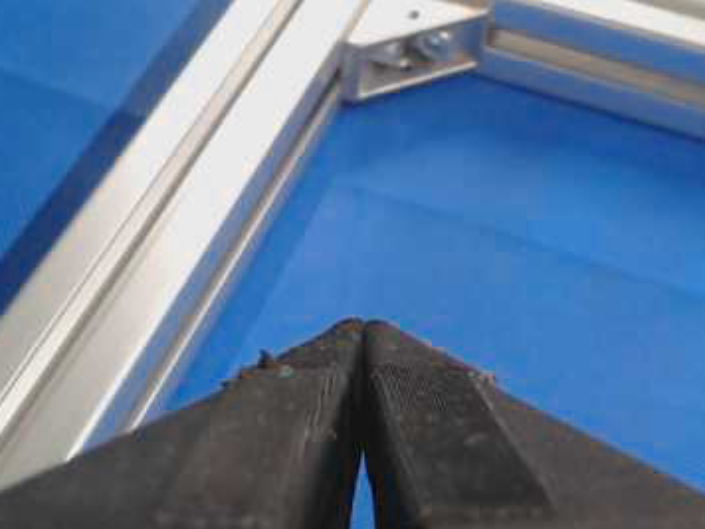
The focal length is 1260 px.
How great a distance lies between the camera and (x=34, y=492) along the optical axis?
0.275 feet

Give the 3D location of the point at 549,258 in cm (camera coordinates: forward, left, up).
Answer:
(30.5, -4.8, 0.1)

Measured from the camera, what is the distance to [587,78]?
0.336 m

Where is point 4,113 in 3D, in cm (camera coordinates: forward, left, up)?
(32.7, 9.0, 3.9)

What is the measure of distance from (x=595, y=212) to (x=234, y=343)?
9.9 cm

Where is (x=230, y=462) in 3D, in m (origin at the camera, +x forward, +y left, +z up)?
(0.091, 0.009, -0.014)

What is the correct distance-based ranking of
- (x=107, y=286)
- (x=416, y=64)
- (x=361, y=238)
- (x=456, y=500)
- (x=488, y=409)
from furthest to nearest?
(x=416, y=64), (x=361, y=238), (x=107, y=286), (x=488, y=409), (x=456, y=500)

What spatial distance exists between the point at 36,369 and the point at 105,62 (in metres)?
0.128

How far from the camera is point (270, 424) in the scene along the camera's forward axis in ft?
0.333

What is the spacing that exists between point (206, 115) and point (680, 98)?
0.125 metres

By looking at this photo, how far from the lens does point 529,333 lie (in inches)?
11.37

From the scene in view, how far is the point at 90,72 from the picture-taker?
340mm

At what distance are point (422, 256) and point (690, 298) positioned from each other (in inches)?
2.52

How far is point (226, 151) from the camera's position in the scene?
0.929 ft

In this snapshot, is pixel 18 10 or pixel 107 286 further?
pixel 18 10

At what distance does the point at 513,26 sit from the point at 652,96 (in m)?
0.041

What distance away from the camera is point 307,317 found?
28.7cm

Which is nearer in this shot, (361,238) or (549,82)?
(361,238)

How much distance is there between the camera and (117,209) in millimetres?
268

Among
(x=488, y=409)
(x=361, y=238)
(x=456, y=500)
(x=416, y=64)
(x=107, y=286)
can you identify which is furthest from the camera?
(x=416, y=64)

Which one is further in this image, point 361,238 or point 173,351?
point 361,238

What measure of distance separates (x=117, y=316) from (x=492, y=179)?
11.5 cm

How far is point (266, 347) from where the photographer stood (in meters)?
0.280
